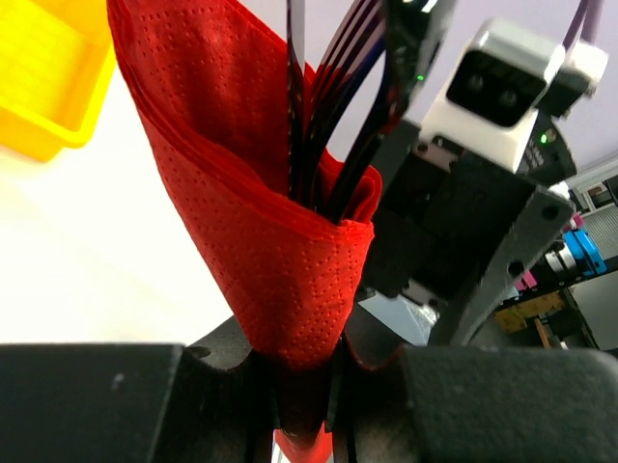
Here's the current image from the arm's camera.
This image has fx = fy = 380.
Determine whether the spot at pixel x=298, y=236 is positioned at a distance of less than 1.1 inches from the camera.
no
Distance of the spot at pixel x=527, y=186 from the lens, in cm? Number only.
19.2
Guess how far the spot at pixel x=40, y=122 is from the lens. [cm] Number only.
31.8
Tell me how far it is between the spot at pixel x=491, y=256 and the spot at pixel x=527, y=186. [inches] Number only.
1.6
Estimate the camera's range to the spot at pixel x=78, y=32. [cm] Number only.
47.4
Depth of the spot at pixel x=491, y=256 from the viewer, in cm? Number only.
19.8
